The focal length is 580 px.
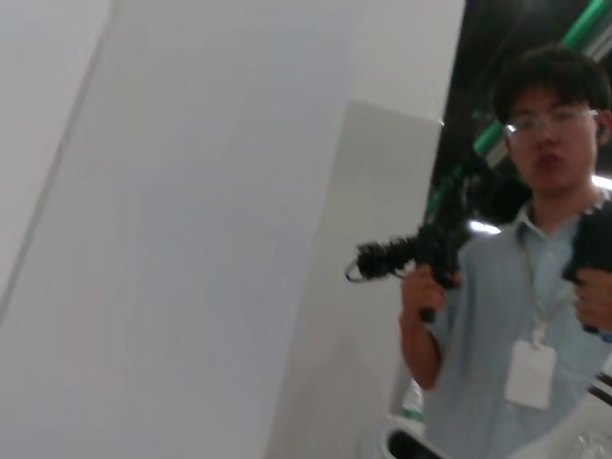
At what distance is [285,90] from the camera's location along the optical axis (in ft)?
2.934

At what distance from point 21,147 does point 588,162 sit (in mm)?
824

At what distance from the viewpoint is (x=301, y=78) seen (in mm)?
903

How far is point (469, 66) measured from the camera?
409.3 cm

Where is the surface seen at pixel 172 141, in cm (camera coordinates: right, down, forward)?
(-18.5, -13.3, 85.1)

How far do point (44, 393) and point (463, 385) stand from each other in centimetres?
62.8

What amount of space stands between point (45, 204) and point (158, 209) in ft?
0.495

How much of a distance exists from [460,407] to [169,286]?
503mm

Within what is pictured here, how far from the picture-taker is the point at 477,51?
396.1 cm

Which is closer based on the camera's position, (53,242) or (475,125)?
(53,242)

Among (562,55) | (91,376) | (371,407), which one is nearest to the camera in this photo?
(91,376)

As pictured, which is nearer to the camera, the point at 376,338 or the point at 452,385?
the point at 452,385

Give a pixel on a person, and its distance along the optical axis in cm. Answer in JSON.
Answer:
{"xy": [535, 288], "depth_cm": 90.8}

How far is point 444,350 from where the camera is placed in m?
1.025

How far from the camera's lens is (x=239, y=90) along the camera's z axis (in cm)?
88.1

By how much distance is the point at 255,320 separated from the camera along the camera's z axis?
820 millimetres

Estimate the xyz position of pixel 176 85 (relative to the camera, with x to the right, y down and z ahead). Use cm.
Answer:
(-18.2, -21.8, 86.6)

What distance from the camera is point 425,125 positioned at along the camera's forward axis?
6.275 ft
